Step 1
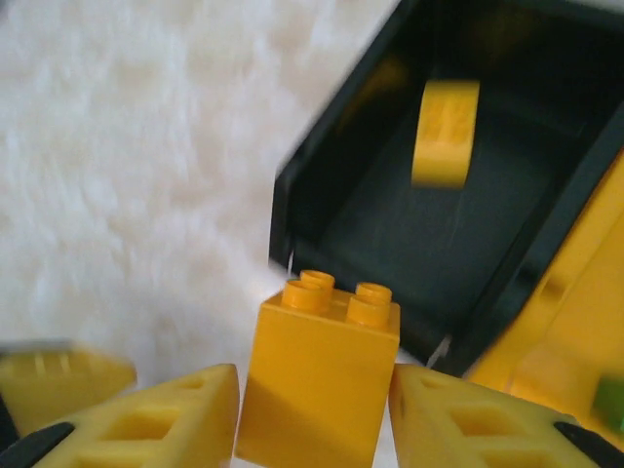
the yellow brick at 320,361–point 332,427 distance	0.6 inches
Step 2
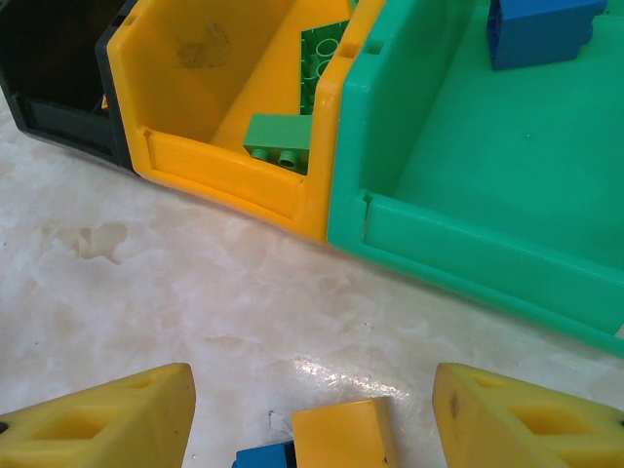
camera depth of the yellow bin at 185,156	7.4 inches
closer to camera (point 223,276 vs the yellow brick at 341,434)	The yellow brick at 341,434
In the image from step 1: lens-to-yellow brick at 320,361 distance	3.3 inches
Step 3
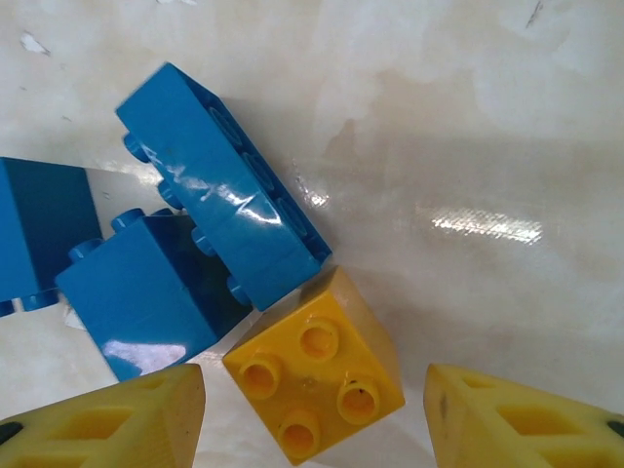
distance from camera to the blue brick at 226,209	3.8 inches
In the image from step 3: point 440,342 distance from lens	4.8 inches
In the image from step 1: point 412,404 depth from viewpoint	2.9 inches
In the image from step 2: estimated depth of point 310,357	7.0 inches
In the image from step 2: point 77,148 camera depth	9.3 inches
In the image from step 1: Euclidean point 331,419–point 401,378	0.7 inches
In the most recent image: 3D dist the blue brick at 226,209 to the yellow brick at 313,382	1.8 inches
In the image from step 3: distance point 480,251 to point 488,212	0.5 inches
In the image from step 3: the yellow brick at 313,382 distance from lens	3.3 inches
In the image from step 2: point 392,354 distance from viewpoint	6.6 inches
